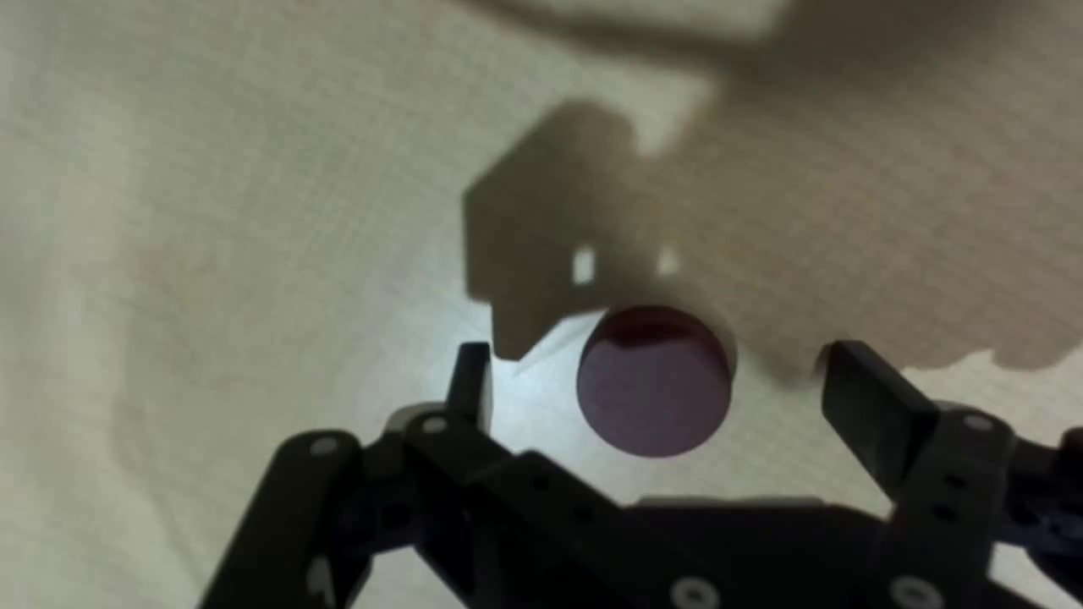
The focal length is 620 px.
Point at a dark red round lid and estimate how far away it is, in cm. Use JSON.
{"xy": [656, 377], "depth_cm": 16.1}
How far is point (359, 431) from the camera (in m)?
0.192
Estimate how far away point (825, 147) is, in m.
0.146
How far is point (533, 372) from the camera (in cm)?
17.7
